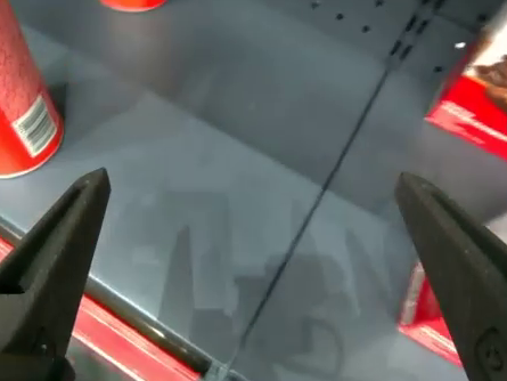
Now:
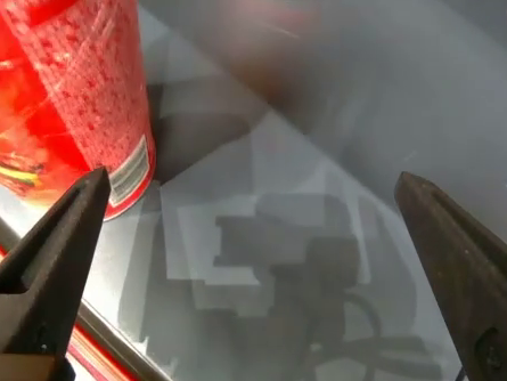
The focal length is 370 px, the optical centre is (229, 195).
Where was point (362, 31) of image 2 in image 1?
[213, 33]
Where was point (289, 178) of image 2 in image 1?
[163, 130]
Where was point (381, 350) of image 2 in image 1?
[237, 229]
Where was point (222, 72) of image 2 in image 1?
[110, 70]
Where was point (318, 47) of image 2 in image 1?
[180, 47]
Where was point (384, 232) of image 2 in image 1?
[235, 156]
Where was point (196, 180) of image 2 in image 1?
[94, 139]
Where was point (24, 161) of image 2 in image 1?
out of view
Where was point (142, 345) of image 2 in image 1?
hidden
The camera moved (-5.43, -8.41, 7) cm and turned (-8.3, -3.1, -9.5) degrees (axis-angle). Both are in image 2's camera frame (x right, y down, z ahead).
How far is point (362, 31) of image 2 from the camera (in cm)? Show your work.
In image 1: (213, 33)
Lens distortion: small
With the camera's turn undone = (213, 33) rotated by (8.3, 3.1, 9.5) degrees = (266, -34)
Parallax in x = 266 - 362 = -96 px
Pixels from centre = 266 - 229 = 37 px
Depth = (focal length · move right - pixels from centre · move ahead) / parallax = (370 · (-5.43) - 37 · 7) / (-96) = (-2009.1 - 259) / (-96) = -2268.1 / (-96) = 23.6 cm
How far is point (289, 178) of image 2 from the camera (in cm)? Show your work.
In image 1: (163, 130)
Lens distortion: small
With the camera's turn undone = (163, 130) rotated by (8.3, 3.1, 9.5) degrees = (198, 65)
Parallax in y = 65 - 178 = -113 px
Pixels from centre = 65 - 195 = -130 px
Depth = (focal length · move down - pixels from centre · move ahead) / parallax = (370 · (-8.41) - (-130) · 7) / (-113) = (-3111.7 - (-910)) / (-113) = -2201.7 / (-113) = 19.5 cm
